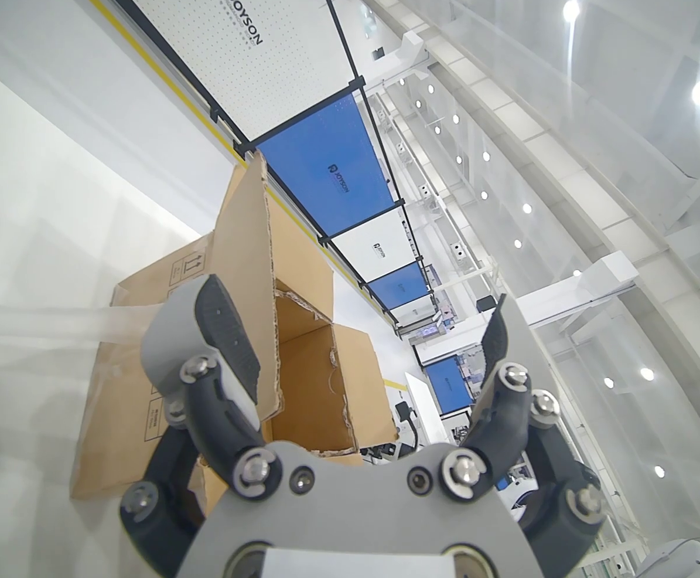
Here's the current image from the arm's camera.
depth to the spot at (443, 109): 671.2 centimeters
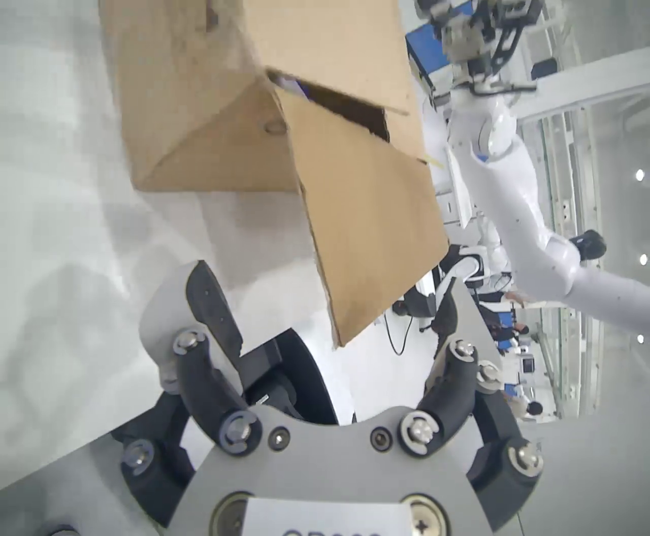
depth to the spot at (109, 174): 18.0 centimeters
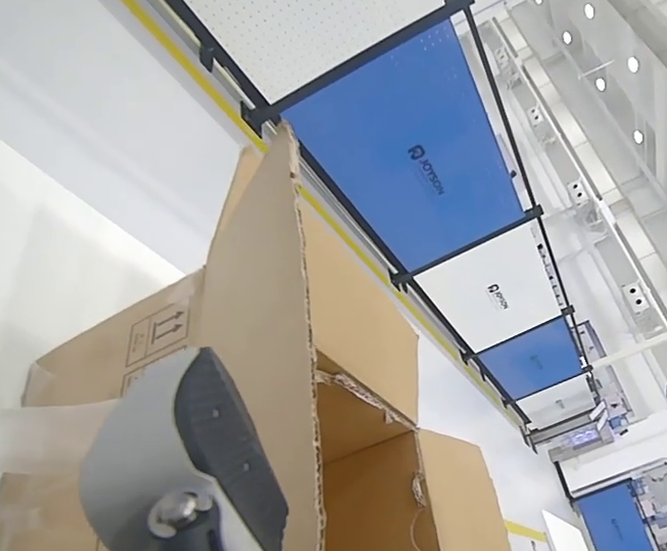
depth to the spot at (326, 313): 44.6 centimeters
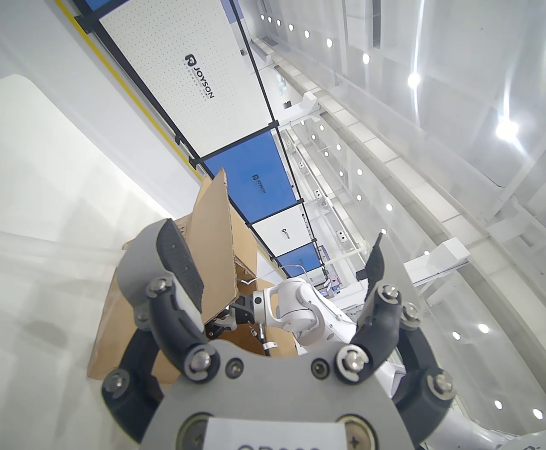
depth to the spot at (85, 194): 36.2 centimeters
